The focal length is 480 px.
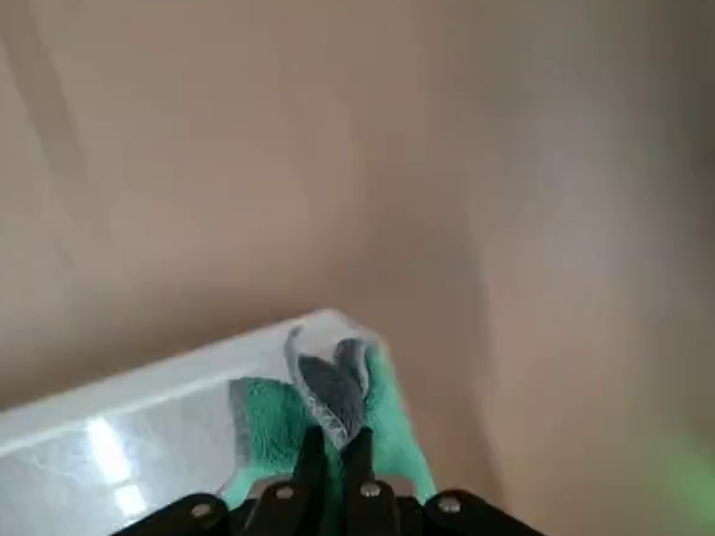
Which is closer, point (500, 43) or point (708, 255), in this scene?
point (500, 43)

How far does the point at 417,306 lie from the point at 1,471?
0.901 feet

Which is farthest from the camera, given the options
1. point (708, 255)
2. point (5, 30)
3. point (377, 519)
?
point (708, 255)

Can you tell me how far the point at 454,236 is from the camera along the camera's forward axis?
12.32 inches

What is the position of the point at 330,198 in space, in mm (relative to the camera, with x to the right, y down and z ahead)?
(-17, -43, 298)

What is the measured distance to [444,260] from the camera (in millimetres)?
315

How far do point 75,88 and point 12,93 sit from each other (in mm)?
32

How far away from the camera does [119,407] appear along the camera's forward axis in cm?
29.3

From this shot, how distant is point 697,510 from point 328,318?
351 millimetres

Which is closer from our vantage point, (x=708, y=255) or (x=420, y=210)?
(x=420, y=210)

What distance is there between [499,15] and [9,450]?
40.2 centimetres

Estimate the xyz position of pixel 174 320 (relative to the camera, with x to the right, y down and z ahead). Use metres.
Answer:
(-0.112, 0.033, 0.294)

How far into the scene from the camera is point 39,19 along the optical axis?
0.260 meters

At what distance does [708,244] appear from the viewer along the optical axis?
344 millimetres

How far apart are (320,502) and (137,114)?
0.244 metres

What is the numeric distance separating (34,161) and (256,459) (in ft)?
0.751

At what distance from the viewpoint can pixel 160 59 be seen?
10.69 inches

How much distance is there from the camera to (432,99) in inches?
11.75

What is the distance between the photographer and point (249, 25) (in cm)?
27.6

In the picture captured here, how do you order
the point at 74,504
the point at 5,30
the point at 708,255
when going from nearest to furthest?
the point at 5,30, the point at 74,504, the point at 708,255

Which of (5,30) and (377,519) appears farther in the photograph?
(5,30)

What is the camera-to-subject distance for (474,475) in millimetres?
341

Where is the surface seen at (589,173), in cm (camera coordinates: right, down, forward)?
(15.9, -6.5, 32.1)
